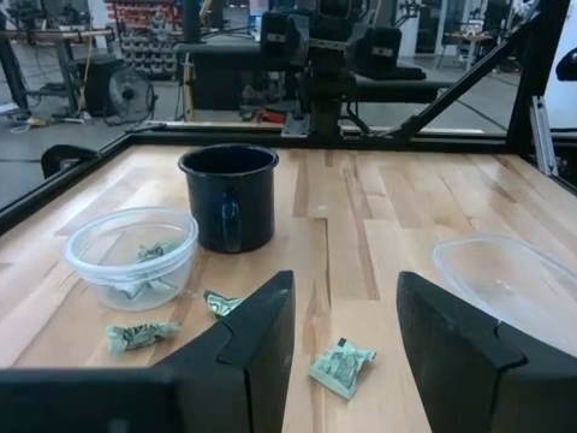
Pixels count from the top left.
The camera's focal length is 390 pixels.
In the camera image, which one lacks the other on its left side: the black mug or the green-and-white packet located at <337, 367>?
the black mug
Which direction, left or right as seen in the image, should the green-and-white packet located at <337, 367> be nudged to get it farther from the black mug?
right
